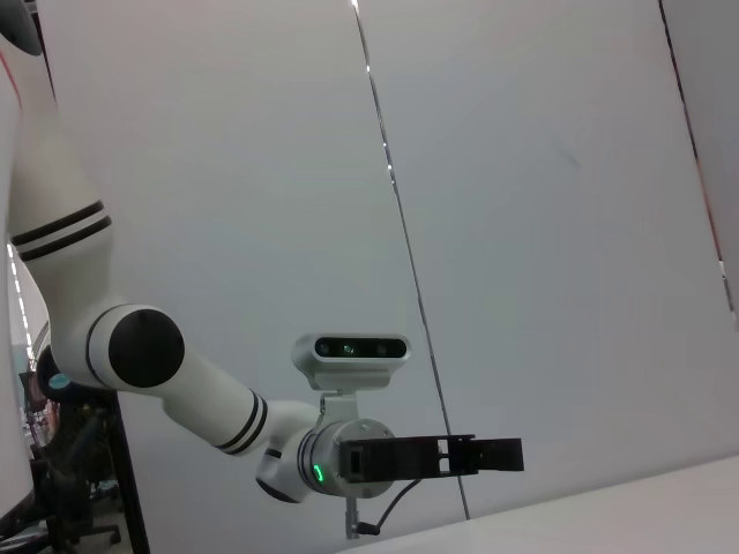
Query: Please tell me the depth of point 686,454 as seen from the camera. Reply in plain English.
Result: Point 686,454 has a depth from the camera of 0.942 meters.
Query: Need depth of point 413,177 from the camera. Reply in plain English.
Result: Point 413,177 sits 0.922 meters from the camera.
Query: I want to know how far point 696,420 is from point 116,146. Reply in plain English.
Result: distance from point 696,420 to point 116,146 is roughly 0.836 meters
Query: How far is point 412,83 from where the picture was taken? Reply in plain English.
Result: The estimated depth of point 412,83 from the camera is 0.928 meters.
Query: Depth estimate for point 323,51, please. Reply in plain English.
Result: The depth at point 323,51 is 0.917 meters.
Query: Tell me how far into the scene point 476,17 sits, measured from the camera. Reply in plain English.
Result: The distance between the lens and point 476,17 is 0.940 meters.
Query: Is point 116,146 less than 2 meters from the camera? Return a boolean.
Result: true
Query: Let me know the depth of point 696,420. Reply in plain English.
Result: The depth of point 696,420 is 0.945 meters.
